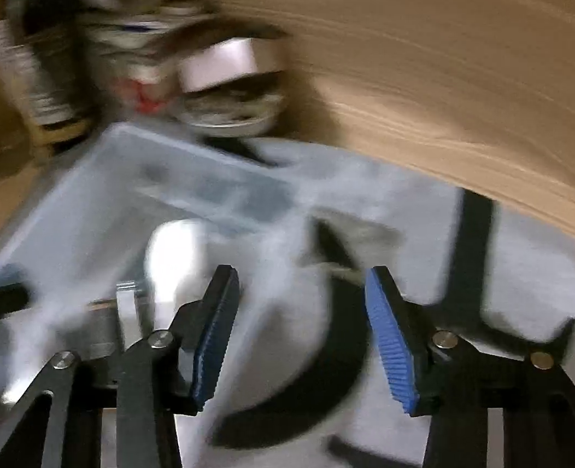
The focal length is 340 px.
lens-to-point column 307, row 54 distance: 31.0 cm
lens-to-point column 440, row 202 distance: 29.4 cm
lens-to-point column 207, row 182 distance: 24.0 cm
lens-to-point column 139, row 277 distance: 24.3 cm
lens-to-point column 474, row 139 distance: 29.7 cm
lens-to-point column 133, row 359 distance: 7.2 cm
point column 19, row 125 distance from lens: 36.3 cm
